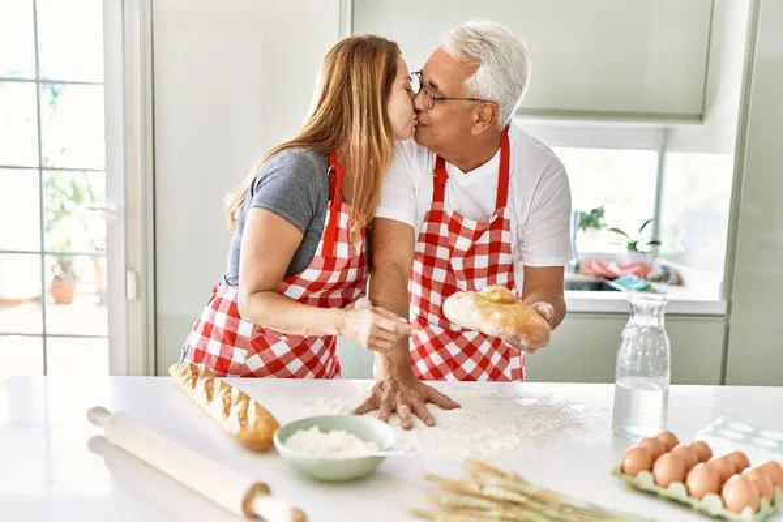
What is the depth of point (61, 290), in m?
2.60
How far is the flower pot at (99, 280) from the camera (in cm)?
259.6
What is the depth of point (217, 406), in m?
1.22
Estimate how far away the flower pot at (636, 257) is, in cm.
302.7
